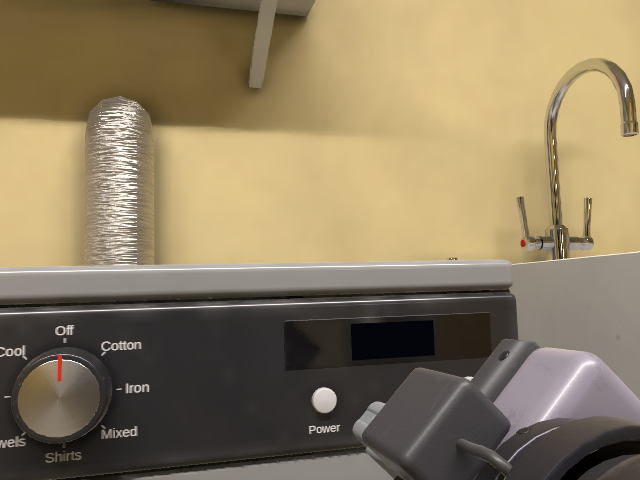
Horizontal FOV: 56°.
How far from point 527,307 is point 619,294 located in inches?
6.08

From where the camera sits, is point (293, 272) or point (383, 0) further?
point (383, 0)

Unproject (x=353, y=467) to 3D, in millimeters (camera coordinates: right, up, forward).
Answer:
(22, -149, 391)

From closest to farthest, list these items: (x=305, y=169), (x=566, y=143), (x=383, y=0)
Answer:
1. (x=305, y=169)
2. (x=383, y=0)
3. (x=566, y=143)

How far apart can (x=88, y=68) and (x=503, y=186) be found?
2.546 ft

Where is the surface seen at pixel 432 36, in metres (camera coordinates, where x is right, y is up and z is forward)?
(0.216, 0.391, 1.149)

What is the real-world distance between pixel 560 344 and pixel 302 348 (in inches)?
16.49

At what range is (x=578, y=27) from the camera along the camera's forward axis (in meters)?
1.247

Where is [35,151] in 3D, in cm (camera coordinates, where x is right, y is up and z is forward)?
(-44.5, 13.8, 93.4)

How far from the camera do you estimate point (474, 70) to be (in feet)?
3.830

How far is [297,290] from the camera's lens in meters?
0.391

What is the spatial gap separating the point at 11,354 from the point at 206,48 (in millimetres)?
792

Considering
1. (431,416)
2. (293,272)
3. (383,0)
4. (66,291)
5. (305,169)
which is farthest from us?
(383,0)

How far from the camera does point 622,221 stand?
1230mm

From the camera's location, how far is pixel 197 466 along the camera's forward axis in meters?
0.369

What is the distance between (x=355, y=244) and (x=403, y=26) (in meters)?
0.430

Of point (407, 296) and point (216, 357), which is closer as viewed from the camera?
point (216, 357)

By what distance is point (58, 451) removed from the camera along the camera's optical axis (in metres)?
0.341

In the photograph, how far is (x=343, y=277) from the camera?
0.400m

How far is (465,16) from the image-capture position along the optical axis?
117.4cm

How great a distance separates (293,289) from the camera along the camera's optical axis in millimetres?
390

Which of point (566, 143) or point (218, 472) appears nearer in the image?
point (218, 472)

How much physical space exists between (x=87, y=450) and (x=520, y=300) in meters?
0.565
